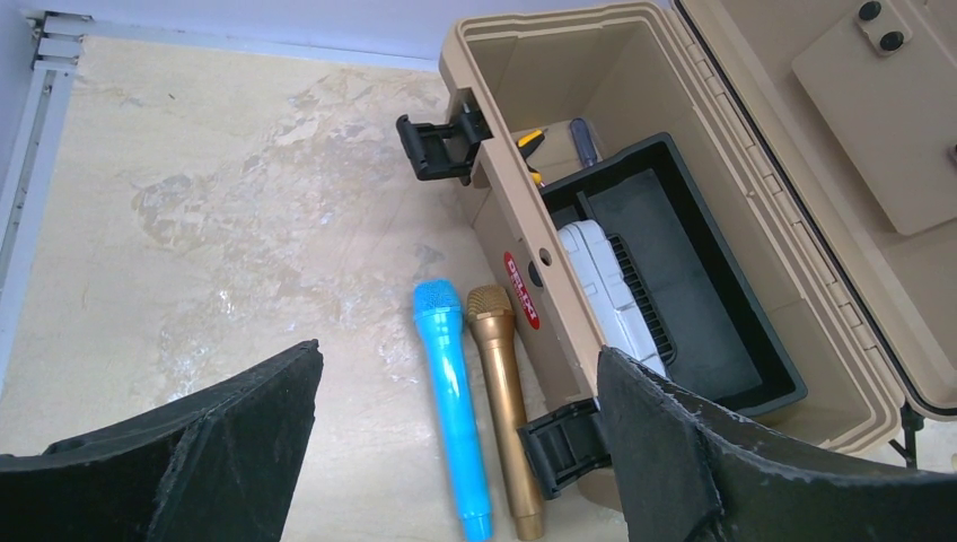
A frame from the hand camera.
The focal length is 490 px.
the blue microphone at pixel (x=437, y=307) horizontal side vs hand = left
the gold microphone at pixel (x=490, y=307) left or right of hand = right
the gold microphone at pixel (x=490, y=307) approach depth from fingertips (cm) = 20.8
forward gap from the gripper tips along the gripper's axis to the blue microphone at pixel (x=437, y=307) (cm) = 19.6
